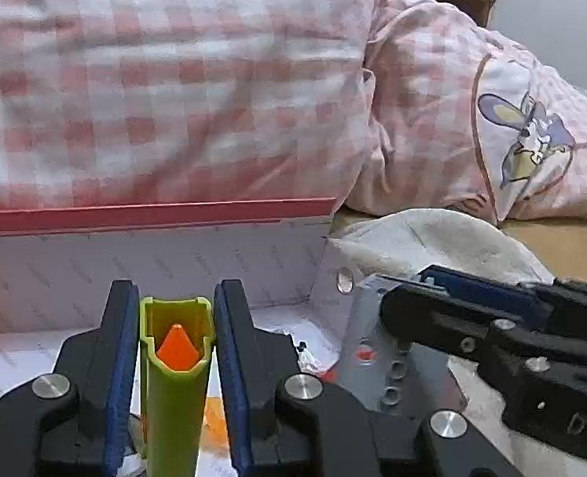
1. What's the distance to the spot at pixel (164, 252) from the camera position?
About 29.2 centimetres.
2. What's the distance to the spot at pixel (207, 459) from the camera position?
About 23.4 centimetres.
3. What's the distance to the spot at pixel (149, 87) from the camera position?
About 27.4 centimetres.
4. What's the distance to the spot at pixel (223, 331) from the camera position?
About 10.5 centimetres.
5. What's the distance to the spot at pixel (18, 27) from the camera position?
About 23.6 centimetres.
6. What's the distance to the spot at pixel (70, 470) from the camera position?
About 6.6 centimetres.
